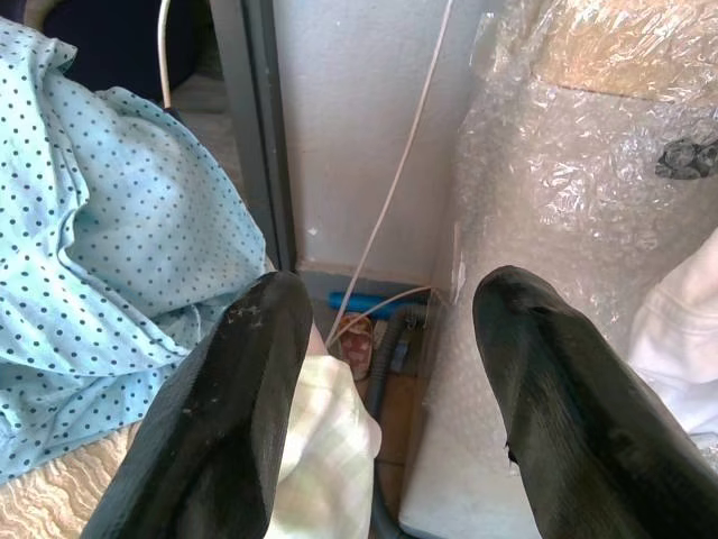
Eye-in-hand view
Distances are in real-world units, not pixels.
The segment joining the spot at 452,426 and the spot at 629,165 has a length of 260 millimetres.
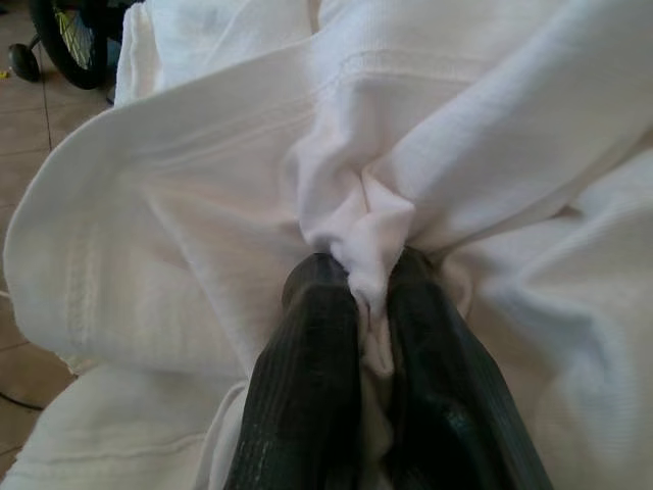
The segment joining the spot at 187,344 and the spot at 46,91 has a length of 1213 millimetres.
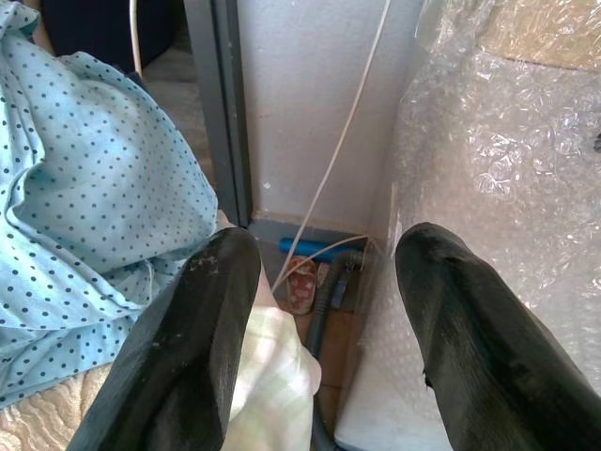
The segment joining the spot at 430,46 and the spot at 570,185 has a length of 97 millimetres.
